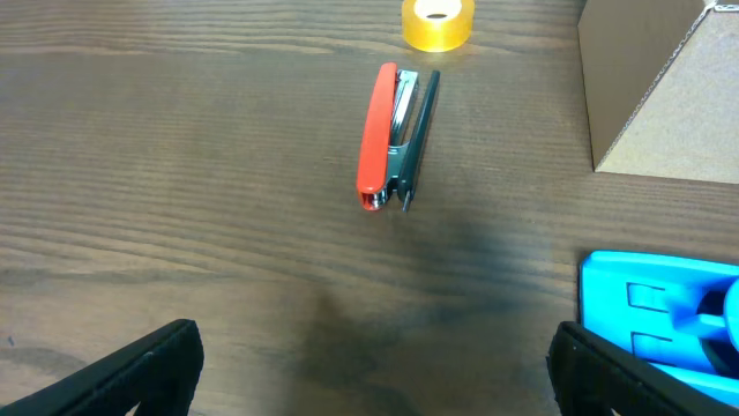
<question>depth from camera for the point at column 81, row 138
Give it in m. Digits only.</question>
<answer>0.268</answer>
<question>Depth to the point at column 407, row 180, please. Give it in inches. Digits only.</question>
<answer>8.0</answer>
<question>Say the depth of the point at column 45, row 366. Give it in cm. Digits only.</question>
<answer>18.7</answer>
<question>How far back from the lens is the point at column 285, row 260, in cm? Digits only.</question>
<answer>20.3</answer>
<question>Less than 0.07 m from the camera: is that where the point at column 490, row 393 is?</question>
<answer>no</answer>
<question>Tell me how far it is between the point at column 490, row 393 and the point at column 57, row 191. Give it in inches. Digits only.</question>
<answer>11.3</answer>
